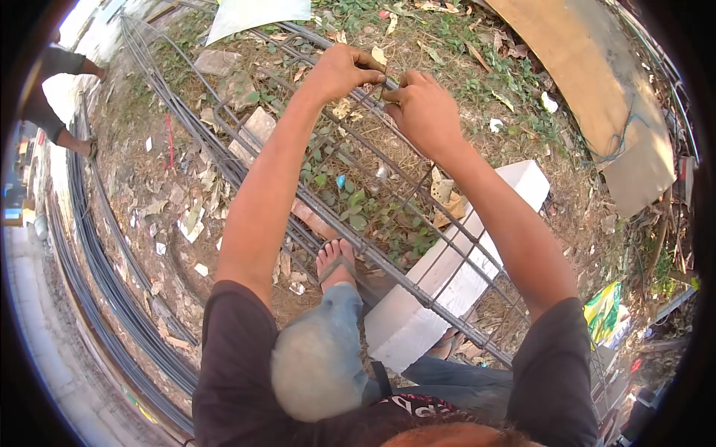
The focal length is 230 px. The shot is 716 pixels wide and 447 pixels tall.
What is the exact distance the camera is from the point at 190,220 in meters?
0.62

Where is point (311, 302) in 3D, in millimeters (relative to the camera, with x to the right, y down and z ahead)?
(-136, 245, 644)

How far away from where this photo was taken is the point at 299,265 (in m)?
0.64

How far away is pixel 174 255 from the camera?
629 millimetres

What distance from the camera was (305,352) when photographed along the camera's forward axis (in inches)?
7.63

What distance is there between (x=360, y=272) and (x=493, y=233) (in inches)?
17.86

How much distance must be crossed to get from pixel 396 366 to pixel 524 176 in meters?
0.53

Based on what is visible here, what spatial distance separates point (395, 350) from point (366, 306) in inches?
8.40

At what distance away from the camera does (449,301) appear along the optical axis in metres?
0.43

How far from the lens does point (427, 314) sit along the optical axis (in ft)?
1.42

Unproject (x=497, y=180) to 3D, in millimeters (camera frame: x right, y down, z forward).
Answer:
(170, -48, 239)

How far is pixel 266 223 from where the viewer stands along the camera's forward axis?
0.26 meters

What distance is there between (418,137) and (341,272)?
0.40m

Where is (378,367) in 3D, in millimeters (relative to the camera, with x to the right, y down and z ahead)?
(46, 316, 419)

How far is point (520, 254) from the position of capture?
8.52 inches

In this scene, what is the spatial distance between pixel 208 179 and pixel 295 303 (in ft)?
1.62

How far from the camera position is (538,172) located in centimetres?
42.1

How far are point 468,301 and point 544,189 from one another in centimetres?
33.9
